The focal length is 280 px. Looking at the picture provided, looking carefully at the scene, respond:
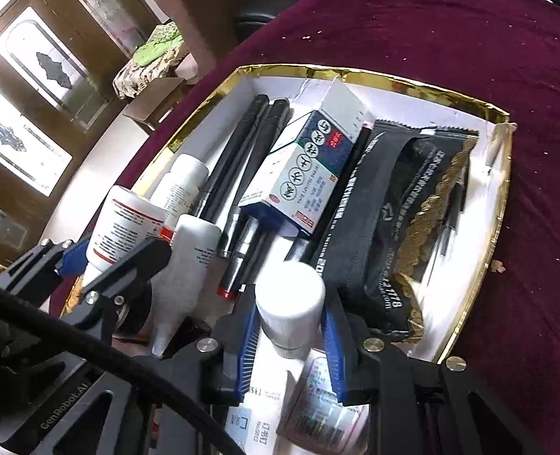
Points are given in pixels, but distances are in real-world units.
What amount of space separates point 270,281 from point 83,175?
2752mm

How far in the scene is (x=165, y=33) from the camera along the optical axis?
61.74 inches

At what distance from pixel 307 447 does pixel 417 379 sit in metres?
0.06

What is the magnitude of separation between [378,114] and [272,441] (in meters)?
0.21

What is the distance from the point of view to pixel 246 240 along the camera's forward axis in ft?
0.56

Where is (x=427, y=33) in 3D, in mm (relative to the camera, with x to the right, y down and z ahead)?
(159, -211, 213)

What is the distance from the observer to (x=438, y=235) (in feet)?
0.43

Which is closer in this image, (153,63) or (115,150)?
(153,63)

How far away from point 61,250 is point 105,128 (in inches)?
114.10

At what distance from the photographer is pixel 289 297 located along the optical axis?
0.10 m

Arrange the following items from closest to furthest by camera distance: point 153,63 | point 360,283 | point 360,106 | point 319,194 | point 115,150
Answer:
point 360,283 < point 319,194 < point 360,106 < point 153,63 < point 115,150

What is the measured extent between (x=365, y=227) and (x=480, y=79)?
0.19m

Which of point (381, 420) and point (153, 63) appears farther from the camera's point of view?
point (153, 63)

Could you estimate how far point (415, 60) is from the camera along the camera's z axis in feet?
0.66

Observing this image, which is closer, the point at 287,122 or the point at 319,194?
the point at 319,194

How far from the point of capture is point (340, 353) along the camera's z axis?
0.07 m

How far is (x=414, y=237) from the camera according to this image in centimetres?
12.4

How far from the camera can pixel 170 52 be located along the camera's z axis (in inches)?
54.30

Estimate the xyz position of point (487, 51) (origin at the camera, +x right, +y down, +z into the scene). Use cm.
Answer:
(21.0, -17.9, 17.5)

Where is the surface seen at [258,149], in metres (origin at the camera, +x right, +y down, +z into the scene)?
(-0.016, -0.057, 0.198)

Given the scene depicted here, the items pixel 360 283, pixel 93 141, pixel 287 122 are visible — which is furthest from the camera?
pixel 93 141

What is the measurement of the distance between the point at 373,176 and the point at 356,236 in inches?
1.31

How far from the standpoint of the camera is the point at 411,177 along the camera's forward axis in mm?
121
